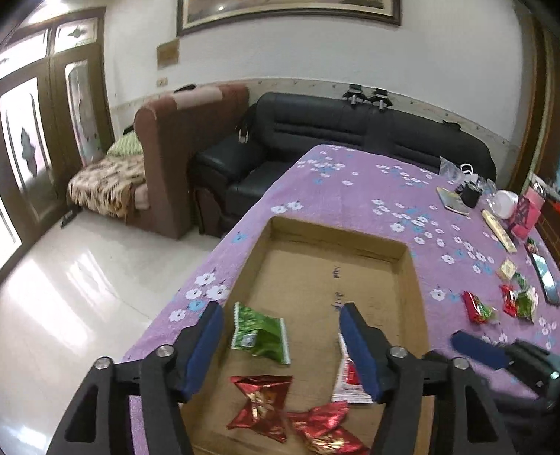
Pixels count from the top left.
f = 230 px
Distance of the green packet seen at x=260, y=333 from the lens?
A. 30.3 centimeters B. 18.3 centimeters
B
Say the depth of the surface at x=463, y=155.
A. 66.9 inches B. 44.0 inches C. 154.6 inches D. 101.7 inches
B
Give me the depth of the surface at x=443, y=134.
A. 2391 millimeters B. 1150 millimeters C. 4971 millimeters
B
